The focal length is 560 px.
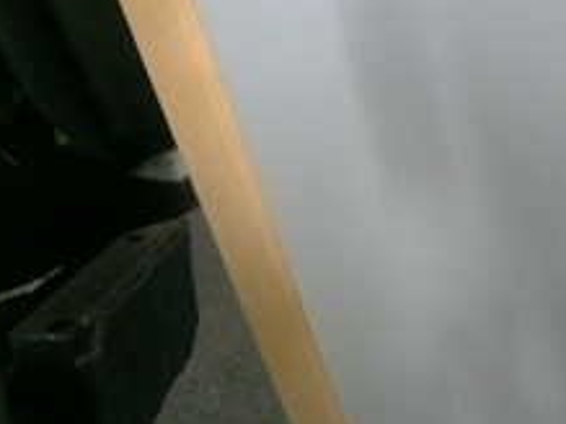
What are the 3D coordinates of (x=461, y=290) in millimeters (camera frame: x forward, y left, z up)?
(177, -58, -26)

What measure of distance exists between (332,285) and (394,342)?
0.029 m

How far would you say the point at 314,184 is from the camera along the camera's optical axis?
7.05 inches

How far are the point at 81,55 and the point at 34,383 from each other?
225 millimetres

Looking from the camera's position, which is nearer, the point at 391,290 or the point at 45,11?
the point at 391,290

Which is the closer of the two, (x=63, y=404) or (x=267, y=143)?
(x=63, y=404)

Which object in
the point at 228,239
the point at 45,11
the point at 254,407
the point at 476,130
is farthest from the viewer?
the point at 254,407

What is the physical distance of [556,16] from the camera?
144mm

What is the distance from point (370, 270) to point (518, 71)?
7.6 centimetres

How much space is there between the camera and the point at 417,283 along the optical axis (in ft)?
0.591

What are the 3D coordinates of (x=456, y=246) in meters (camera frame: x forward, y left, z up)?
(0.172, -0.055, -0.011)

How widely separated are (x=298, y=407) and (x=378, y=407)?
0.117 feet

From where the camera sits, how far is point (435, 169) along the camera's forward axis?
0.546ft

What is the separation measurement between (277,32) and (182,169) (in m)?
0.185

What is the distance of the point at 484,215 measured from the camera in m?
0.167

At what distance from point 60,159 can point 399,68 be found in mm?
212

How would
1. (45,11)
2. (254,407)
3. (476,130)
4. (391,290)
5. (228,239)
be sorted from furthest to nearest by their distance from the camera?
1. (254,407)
2. (45,11)
3. (228,239)
4. (391,290)
5. (476,130)

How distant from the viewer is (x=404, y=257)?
0.585 ft

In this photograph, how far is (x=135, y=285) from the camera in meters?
0.080

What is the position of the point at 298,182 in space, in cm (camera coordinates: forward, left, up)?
(18.0, -0.6, 0.9)

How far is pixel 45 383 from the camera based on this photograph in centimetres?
6.8

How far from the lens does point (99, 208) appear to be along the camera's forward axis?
330mm

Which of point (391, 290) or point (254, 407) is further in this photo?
point (254, 407)
